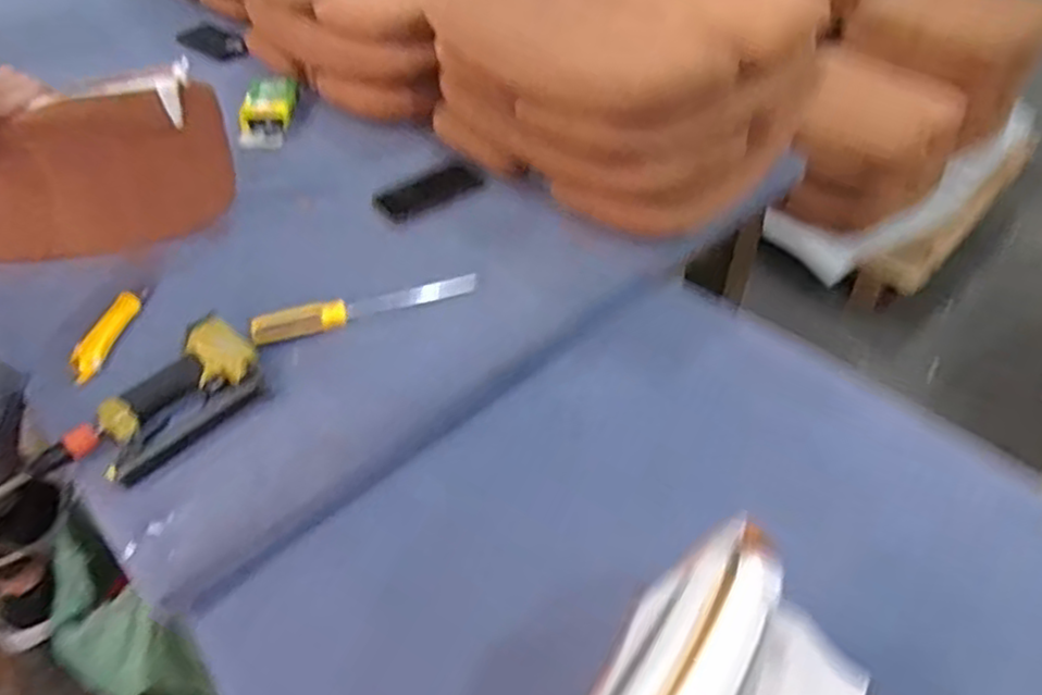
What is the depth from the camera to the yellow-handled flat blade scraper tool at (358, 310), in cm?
96.5
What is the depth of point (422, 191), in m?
1.14
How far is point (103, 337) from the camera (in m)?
0.95
